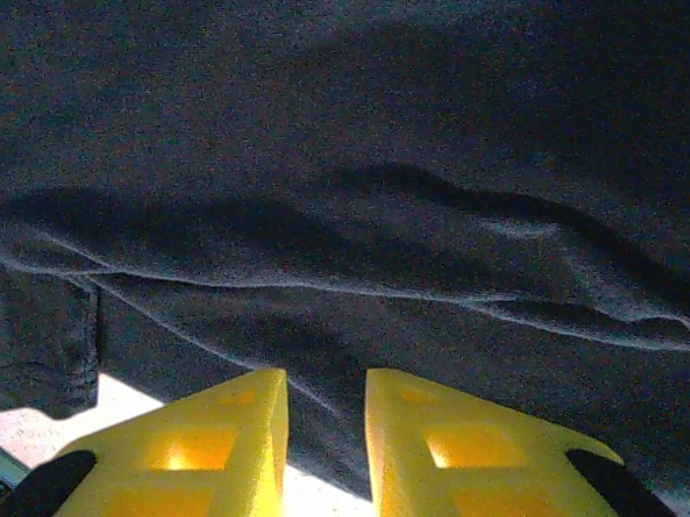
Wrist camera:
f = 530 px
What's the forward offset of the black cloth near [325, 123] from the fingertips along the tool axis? About 6.7 cm.
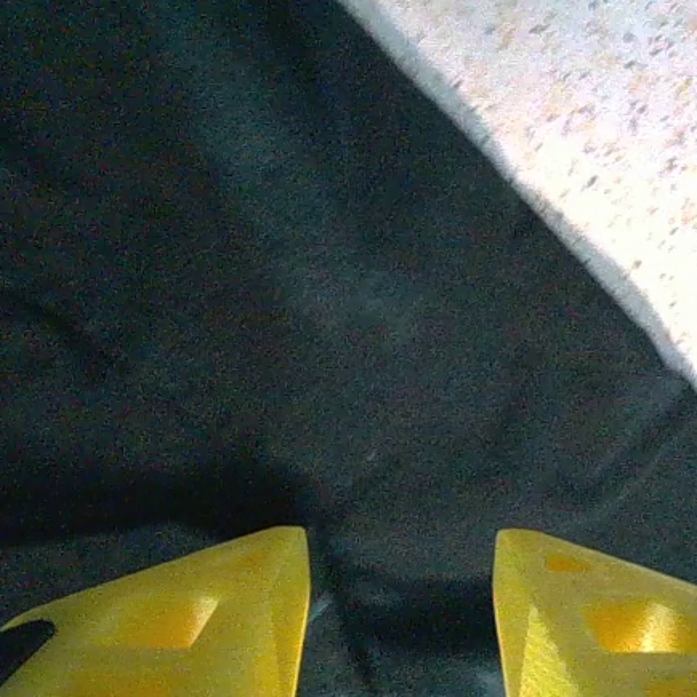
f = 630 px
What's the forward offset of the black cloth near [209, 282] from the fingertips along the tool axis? About 6.6 cm.
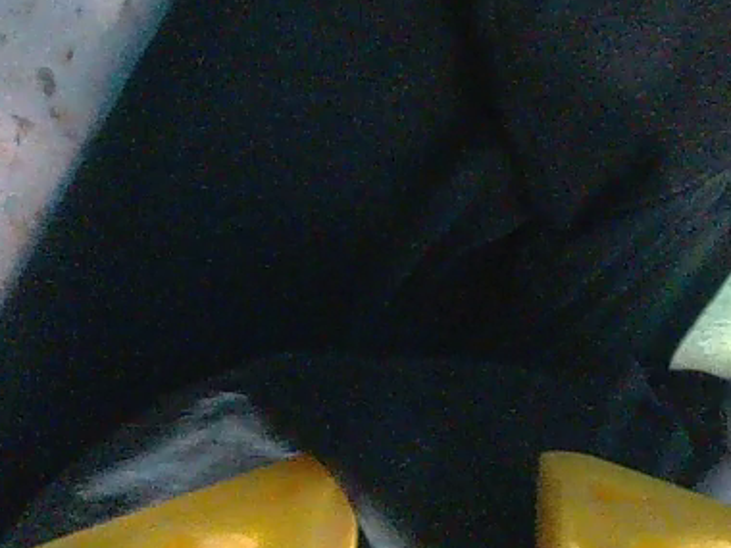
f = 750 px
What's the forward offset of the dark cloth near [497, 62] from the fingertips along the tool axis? About 8.6 cm.
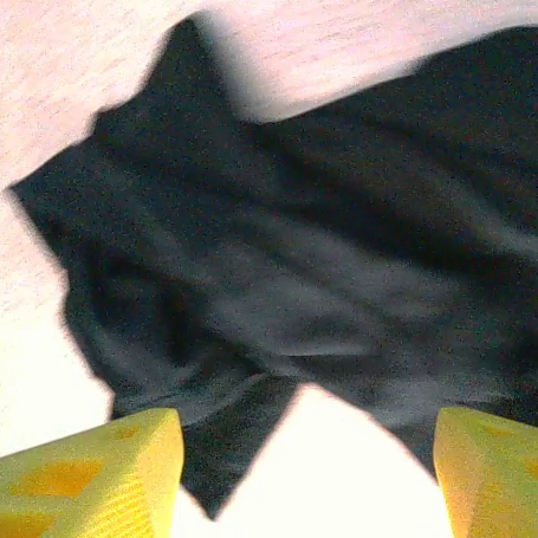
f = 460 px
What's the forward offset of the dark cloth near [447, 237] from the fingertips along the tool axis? About 14.2 cm.
